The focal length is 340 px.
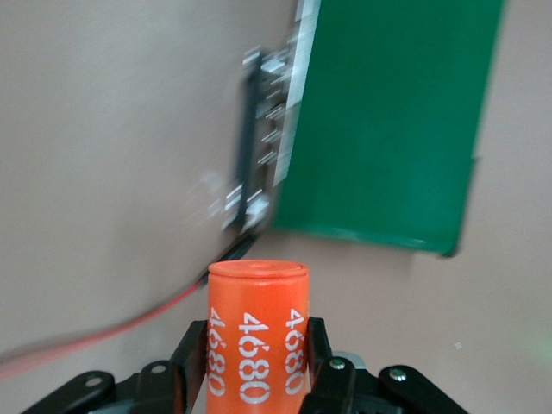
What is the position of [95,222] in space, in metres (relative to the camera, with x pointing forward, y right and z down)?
(0.241, -0.133, 0.009)

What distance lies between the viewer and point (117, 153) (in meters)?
0.242

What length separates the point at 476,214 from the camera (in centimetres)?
34.9

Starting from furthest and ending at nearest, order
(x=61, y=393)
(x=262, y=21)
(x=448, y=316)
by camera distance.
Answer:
(x=448, y=316)
(x=262, y=21)
(x=61, y=393)

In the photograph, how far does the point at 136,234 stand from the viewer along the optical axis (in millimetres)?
250

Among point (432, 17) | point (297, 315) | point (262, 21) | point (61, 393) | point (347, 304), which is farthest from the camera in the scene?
point (347, 304)

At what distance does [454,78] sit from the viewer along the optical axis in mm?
240

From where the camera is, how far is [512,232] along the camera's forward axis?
1.200 ft

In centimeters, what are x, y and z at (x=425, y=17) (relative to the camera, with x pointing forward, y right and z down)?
(22.9, 10.2, -13.4)

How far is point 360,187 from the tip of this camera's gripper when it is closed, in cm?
12.1

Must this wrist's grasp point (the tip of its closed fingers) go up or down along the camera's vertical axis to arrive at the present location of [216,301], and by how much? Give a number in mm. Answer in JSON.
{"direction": "up", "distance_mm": 25}

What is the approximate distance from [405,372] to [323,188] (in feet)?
0.434

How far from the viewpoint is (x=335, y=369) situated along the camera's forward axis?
11.2 cm

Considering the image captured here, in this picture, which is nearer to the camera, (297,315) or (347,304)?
(297,315)

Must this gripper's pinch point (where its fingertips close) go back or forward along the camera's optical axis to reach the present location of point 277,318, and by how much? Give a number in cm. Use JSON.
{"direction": "back", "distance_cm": 3.3}

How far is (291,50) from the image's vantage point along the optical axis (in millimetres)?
225

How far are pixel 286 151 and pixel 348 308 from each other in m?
0.174

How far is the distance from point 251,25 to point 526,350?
1.493 ft

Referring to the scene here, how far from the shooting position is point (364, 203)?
23.1 centimetres

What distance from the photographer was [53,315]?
0.777 feet

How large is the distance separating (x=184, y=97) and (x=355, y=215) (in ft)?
0.508

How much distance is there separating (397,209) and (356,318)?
12.8cm

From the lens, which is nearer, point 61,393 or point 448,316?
point 61,393

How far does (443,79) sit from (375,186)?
0.093 m

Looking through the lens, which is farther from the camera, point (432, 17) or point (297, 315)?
point (432, 17)

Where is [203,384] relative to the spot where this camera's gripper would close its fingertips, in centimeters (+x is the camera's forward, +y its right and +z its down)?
(10.8, -5.2, 8.0)

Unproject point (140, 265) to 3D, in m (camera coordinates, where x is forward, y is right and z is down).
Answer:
(0.252, -0.105, 0.041)
